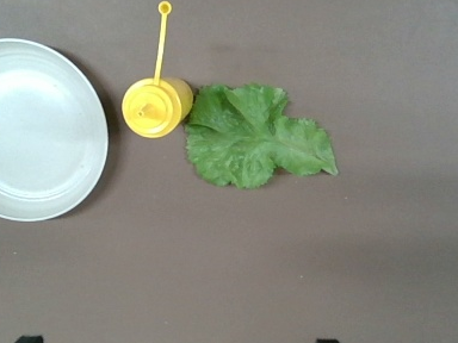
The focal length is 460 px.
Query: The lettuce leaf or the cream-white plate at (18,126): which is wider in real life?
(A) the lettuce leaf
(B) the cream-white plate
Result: (B)
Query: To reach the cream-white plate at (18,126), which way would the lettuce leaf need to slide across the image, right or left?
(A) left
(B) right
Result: (A)
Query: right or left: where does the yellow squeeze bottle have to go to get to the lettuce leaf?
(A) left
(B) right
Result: (B)
